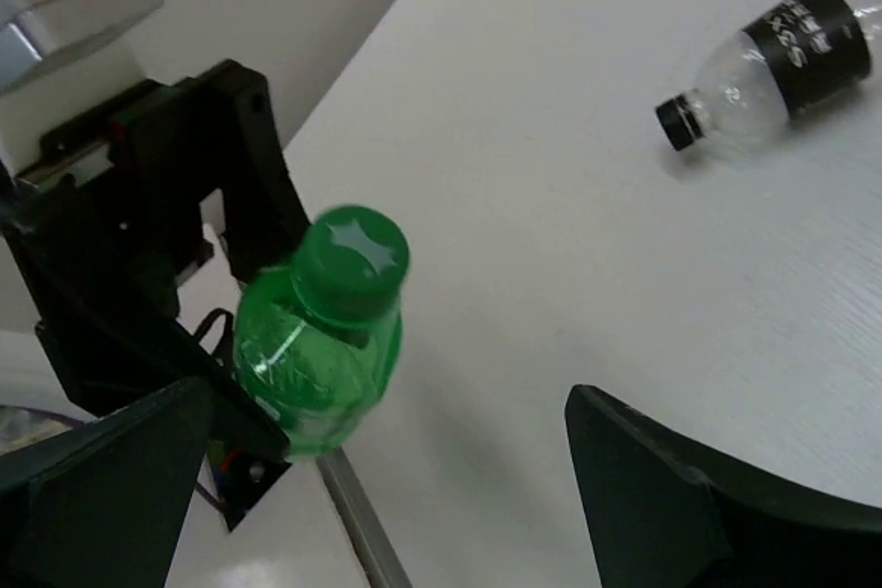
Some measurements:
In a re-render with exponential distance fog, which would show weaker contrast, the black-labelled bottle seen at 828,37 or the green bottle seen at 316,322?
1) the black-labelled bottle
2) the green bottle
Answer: 1)
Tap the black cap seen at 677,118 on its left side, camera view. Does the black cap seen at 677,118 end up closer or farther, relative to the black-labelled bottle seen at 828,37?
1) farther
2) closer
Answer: 2)
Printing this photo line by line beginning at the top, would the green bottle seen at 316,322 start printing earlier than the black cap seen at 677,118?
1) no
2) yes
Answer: 1)
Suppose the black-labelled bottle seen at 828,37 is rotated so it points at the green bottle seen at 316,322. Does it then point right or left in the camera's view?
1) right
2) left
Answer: 2)
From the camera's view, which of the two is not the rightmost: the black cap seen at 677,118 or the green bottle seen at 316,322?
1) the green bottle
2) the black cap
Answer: 1)
